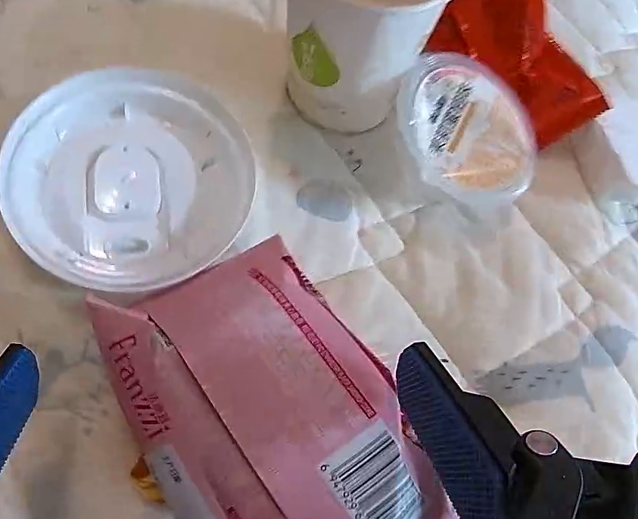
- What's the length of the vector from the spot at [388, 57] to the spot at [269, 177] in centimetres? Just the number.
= 6.9
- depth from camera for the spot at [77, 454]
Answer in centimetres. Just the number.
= 13.2
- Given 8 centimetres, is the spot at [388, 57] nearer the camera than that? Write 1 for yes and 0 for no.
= 0
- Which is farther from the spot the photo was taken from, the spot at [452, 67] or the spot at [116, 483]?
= spot at [452, 67]
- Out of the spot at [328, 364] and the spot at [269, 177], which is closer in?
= spot at [328, 364]
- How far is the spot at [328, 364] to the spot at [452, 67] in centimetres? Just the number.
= 13.9
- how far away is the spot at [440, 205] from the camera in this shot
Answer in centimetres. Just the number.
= 20.4
